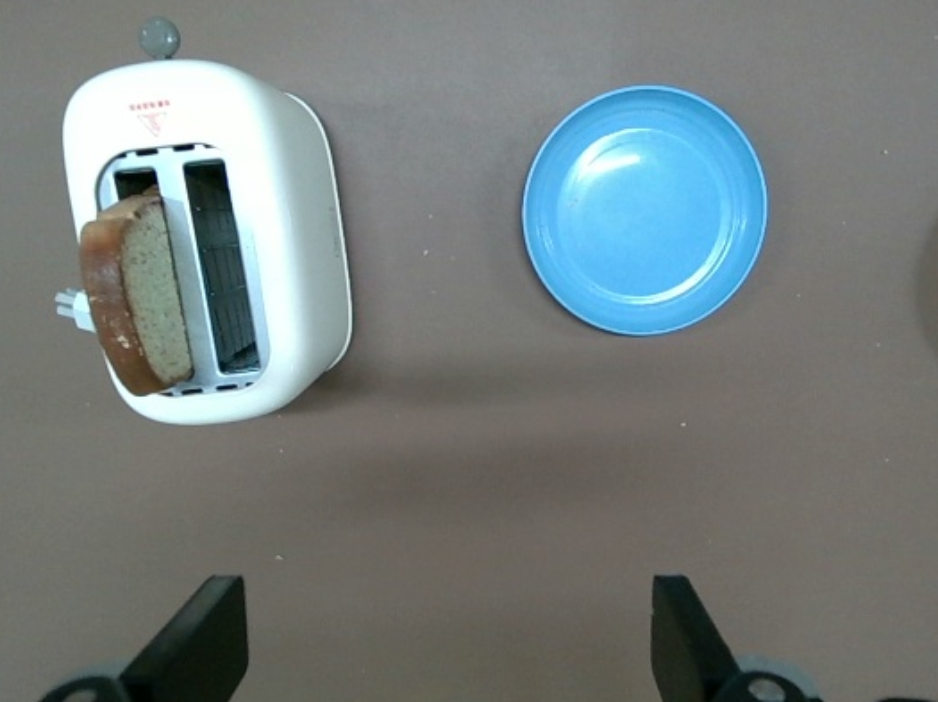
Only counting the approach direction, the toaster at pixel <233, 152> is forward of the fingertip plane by 25.6 cm.
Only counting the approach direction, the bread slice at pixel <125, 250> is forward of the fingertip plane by 19.8 cm.
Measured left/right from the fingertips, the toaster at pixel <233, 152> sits 14.5 cm to the left.
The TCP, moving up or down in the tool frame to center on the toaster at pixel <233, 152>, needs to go 14.5 cm up.
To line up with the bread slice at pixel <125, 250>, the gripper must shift left.
